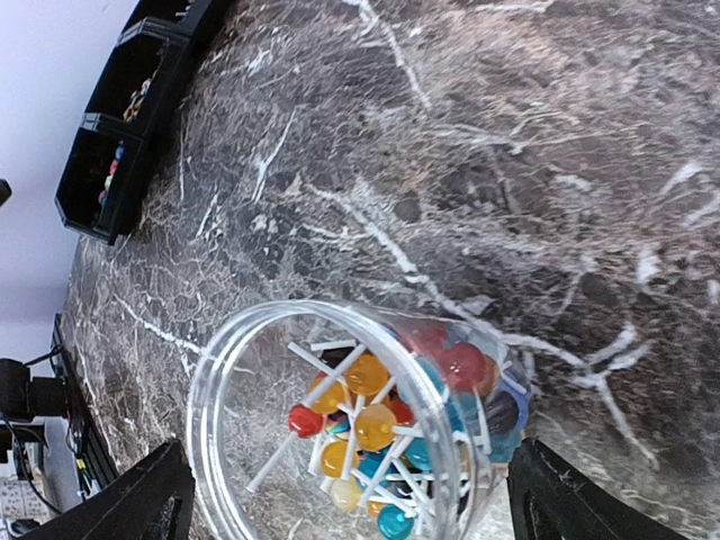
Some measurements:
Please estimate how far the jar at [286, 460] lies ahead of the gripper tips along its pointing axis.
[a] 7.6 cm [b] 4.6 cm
[a]

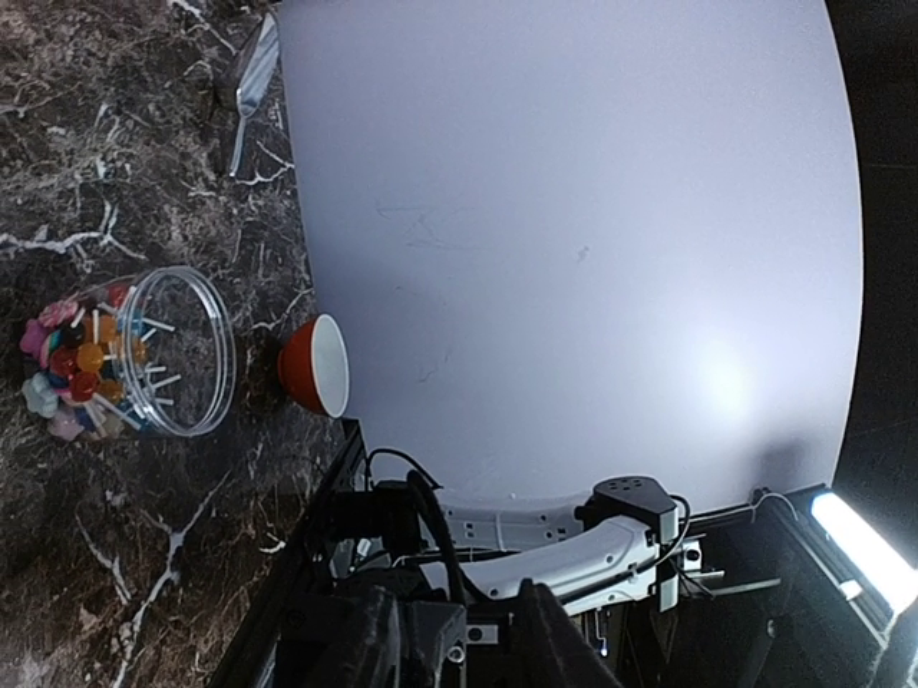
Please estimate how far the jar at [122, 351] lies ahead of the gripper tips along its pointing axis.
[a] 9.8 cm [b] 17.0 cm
[a]

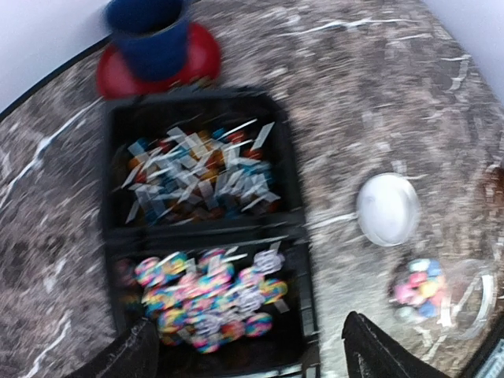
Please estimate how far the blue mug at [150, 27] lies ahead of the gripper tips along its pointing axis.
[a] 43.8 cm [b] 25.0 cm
[b]

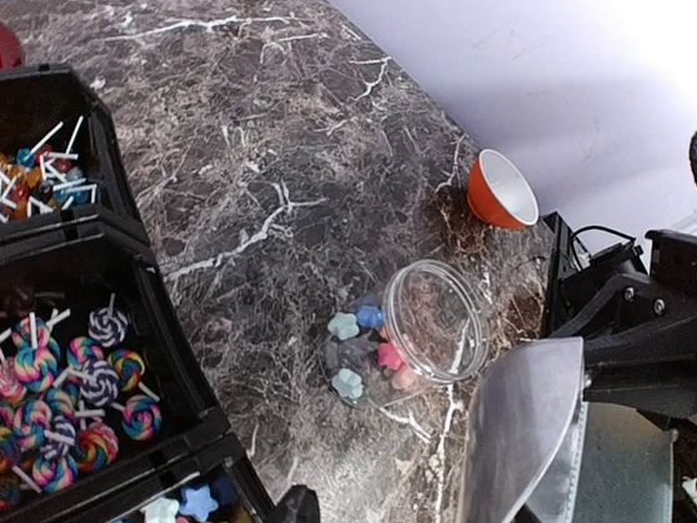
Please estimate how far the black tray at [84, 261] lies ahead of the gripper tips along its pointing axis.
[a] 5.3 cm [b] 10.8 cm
[b]

